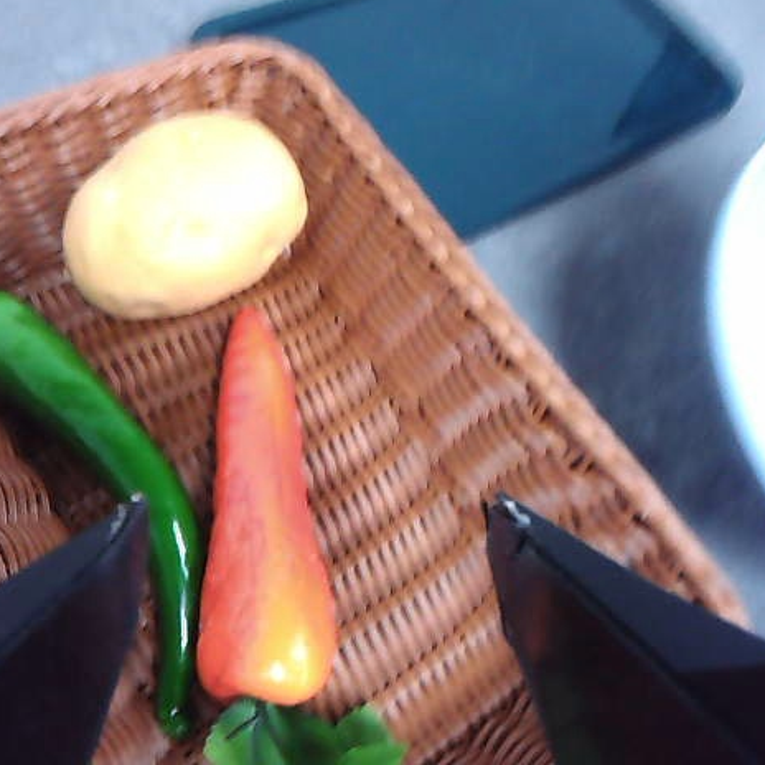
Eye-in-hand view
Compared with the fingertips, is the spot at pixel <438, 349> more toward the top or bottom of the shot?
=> top
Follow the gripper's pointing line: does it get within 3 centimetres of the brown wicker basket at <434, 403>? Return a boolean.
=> false
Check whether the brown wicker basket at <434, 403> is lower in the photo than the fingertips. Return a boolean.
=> false
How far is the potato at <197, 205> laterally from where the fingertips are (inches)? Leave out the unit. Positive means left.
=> 1.7
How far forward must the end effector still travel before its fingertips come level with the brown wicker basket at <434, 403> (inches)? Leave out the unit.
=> 5.7
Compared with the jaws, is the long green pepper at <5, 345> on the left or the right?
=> left
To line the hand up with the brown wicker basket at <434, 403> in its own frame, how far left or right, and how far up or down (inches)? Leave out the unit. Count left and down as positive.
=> [-1.7, 1.5]
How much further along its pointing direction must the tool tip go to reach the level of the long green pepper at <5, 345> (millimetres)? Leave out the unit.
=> 126
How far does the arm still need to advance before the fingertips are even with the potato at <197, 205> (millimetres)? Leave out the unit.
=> 143
